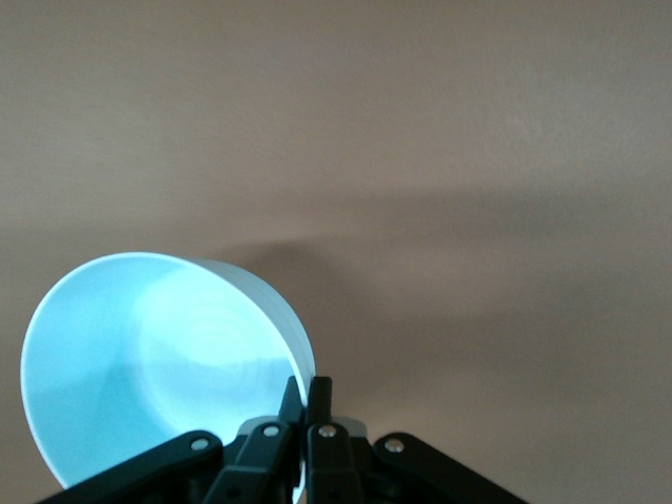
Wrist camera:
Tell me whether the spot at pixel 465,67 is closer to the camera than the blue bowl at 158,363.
No.
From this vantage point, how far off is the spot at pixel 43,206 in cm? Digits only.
22.4
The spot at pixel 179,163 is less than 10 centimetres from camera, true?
No.
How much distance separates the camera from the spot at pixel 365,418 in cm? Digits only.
25.2
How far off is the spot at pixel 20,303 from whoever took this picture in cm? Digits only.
23.4
